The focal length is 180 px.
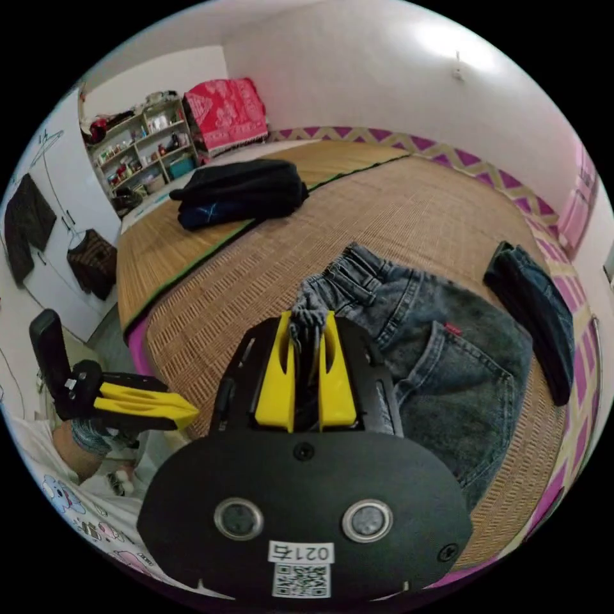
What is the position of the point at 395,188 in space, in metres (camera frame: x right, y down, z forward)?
(0.332, -0.472, 0.560)

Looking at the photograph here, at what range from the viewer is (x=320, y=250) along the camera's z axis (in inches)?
14.61

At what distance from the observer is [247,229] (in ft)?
1.463

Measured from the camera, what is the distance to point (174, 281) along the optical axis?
14.33 inches

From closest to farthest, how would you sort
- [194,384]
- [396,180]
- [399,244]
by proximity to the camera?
1. [194,384]
2. [399,244]
3. [396,180]

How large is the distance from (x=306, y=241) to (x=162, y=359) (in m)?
0.381

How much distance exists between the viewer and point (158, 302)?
1.093 ft

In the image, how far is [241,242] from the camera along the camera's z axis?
1.358ft

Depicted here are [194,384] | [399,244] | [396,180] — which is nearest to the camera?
[194,384]

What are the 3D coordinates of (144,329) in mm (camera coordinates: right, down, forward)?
(-356, 37, 299)

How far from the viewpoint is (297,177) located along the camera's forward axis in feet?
1.433

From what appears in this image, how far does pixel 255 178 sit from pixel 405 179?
0.675 m

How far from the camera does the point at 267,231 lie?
0.430 metres

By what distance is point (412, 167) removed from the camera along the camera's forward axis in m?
0.796

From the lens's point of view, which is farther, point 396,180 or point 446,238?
point 396,180

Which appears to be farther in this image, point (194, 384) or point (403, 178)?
point (403, 178)

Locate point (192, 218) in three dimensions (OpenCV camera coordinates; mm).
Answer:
(-365, -291, 456)

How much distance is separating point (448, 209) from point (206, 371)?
2.755 feet

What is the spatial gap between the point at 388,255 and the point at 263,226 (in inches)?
12.86

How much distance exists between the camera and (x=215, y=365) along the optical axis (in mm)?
251

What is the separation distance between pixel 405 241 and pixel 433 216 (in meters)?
0.218

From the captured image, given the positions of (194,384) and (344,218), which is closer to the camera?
(194,384)

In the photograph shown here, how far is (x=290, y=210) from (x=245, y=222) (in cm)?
13.4
